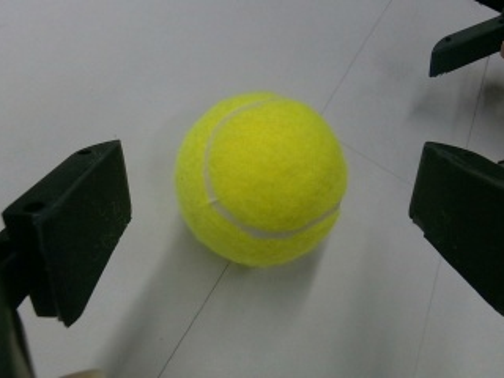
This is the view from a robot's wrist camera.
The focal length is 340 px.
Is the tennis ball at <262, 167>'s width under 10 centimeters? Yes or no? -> Yes
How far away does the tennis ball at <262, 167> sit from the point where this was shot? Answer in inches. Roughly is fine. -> 4
